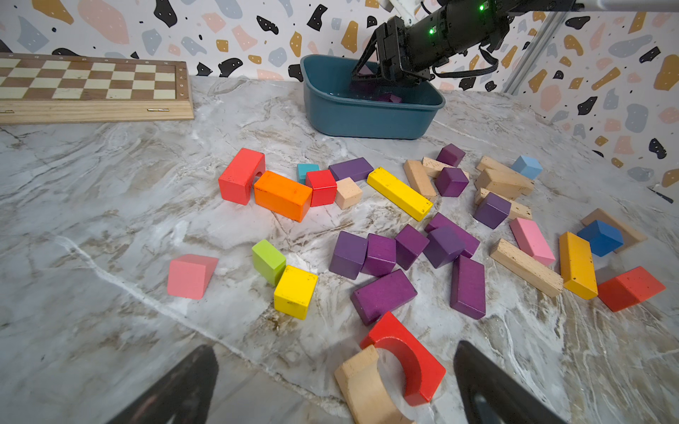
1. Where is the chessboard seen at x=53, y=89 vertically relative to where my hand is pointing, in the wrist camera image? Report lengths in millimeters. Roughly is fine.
90mm up
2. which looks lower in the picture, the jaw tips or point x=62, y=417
Point x=62, y=417
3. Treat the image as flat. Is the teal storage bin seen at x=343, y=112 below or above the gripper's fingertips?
Above
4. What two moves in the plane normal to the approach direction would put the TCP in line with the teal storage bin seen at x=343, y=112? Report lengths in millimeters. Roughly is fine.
11mm to the right and 60mm up
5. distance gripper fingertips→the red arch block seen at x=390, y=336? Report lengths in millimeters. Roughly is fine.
About 103mm
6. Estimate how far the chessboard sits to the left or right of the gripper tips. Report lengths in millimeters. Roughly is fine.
333mm to the left
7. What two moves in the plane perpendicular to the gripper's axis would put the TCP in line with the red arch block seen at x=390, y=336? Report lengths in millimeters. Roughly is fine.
42mm to the right and 70mm down
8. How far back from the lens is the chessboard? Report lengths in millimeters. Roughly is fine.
About 281mm
